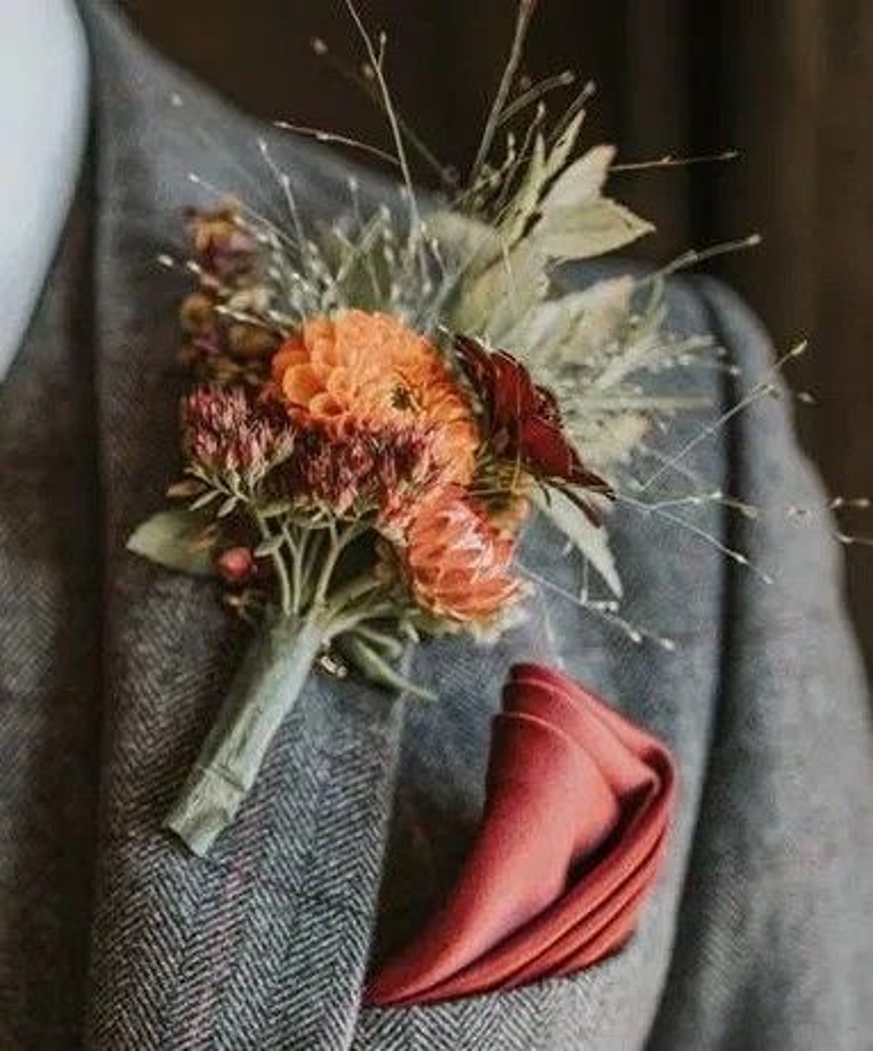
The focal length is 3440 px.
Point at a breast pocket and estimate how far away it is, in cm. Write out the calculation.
Position in the image: (541, 1008)
Edges: (356, 1049), (662, 979)
Size in the image = sqrt((662 - 356)^2 + (1049 - 979)^2) = 314 px
Actual size: about 8.8 cm
Depth = focal length * actual size / size in the image = 3440 * 8.8 / 314 = 96.4 cm
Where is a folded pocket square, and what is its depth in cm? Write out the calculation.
Position in the image: (545, 846)
Edges: (454, 997), (618, 714)
Size in the image = sqrt((618 - 454)^2 + (997 - 714)^2) = 327 px
Actual size: about 9.2 cm
Depth = focal length * actual size / size in the image = 3440 * 9.2 / 327 = 96.8 cm
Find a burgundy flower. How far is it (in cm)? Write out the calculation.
Position in the image: (361, 468)
Edges: (276, 473), (441, 468)
Size in the image = sqrt((441 - 276)^2 + (473 - 468)^2) = 165 px
Actual size: about 4.5 cm
Depth = focal length * actual size / size in the image = 3440 * 4.5 / 165 = 93.8 cm
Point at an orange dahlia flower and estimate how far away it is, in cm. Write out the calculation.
Position in the image: (377, 384)
Edges: (286, 340), (477, 434)
Size in the image = sqrt((477 - 286)^2 + (434 - 340)^2) = 213 px
Actual size: about 6.0 cm
Depth = focal length * actual size / size in the image = 3440 * 6.0 / 213 = 96.9 cm
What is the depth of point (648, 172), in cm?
121.0
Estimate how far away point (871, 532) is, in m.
1.275
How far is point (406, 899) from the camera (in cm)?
97.3
